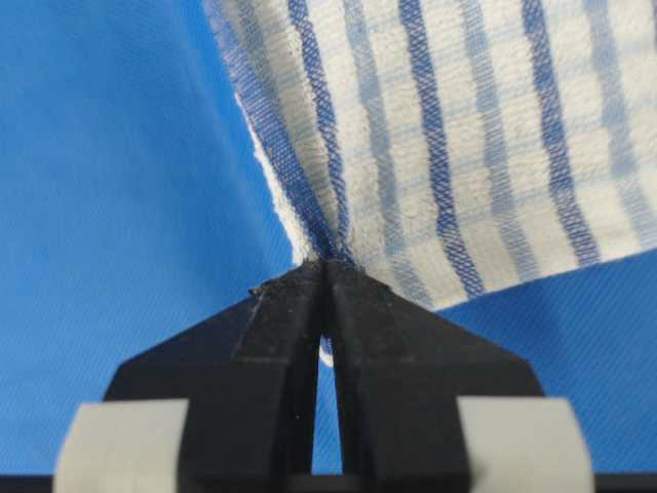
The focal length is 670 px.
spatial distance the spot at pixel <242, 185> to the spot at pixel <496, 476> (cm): 11.1
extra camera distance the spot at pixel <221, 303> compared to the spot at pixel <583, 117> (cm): 2.5
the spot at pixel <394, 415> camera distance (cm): 7.8
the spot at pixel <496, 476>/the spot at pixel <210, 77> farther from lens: spot at pixel <210, 77>
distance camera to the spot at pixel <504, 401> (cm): 7.9
